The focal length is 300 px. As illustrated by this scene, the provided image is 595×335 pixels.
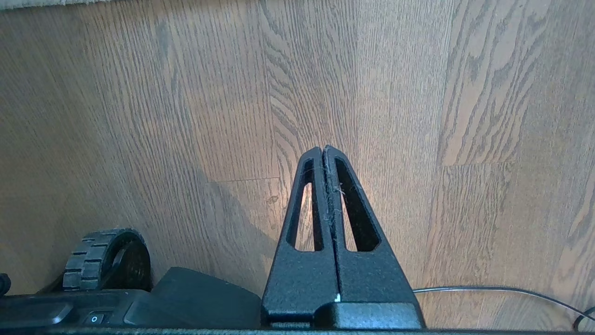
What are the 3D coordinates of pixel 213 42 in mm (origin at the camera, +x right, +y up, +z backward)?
(-116, 174, -409)

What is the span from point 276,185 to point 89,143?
0.995ft

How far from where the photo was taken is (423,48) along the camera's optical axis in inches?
15.94

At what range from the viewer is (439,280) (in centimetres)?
56.0

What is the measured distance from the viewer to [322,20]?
0.39 metres

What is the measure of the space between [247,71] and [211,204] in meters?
0.23

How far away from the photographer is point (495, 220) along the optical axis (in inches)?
20.05

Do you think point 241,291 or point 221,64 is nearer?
point 221,64

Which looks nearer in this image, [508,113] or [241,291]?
[508,113]

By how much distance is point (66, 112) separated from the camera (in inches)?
17.77

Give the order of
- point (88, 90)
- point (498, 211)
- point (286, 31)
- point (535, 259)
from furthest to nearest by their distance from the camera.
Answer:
point (535, 259) → point (498, 211) → point (88, 90) → point (286, 31)

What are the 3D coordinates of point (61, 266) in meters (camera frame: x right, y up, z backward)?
(-0.455, -0.188, -0.573)

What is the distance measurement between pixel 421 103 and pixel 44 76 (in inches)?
21.48

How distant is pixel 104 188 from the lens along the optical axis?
0.50 m

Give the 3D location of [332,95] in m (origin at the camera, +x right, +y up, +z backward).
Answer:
(0.049, 0.107, -0.433)

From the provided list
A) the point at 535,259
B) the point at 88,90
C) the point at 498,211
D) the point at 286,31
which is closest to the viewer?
the point at 286,31

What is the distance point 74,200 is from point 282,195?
1.184 ft

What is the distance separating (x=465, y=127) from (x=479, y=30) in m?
0.13

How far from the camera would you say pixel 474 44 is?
0.40 m

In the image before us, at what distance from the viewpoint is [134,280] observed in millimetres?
495

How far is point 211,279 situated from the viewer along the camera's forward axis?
536 mm

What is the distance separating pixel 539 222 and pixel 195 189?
1.944 ft
